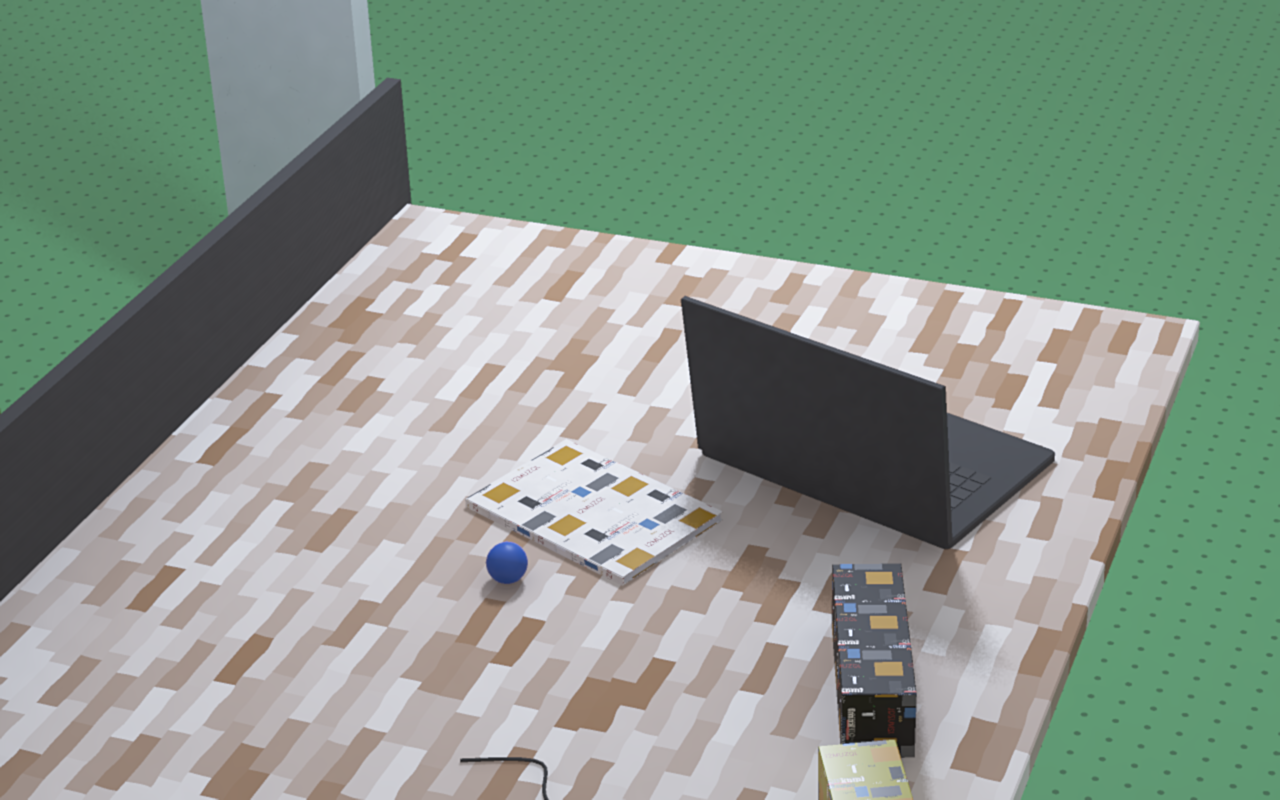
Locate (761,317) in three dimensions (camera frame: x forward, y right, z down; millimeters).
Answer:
(2995, 146, -99)

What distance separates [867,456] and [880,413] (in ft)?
0.216

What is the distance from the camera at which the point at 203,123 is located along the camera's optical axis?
212.90 inches

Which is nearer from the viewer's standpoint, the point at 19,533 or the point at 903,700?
the point at 903,700

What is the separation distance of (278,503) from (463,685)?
39.6 centimetres

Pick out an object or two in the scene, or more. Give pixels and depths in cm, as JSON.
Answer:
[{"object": "ball", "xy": [506, 562], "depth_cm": 250.4}, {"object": "laptop", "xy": [847, 429], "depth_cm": 255.3}]

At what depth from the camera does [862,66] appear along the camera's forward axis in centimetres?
556.3

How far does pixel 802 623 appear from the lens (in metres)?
2.457

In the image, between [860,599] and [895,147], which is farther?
[895,147]

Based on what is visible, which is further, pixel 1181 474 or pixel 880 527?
pixel 1181 474

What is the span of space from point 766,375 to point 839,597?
313 mm

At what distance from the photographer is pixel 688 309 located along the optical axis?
2.611 meters

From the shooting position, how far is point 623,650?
242.8cm

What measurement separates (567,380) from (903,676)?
29.66 inches

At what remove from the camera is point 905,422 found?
2.491m

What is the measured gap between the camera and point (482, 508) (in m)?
2.636

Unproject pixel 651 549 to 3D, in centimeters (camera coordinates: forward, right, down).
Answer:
(255.7, 1.2, 15.4)

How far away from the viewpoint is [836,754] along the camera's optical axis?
218.0 centimetres
